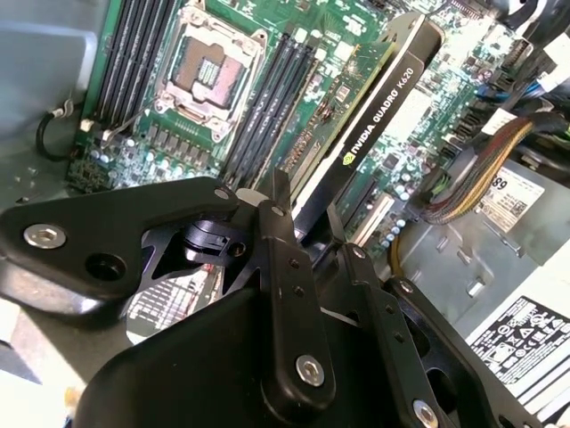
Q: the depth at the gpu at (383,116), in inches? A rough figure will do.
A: Around 5 inches
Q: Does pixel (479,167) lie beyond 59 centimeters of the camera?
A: No
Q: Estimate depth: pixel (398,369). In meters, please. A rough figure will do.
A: Around 0.07 meters
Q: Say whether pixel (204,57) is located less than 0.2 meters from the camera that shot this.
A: No
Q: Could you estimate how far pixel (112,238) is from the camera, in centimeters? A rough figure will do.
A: Around 7 centimeters
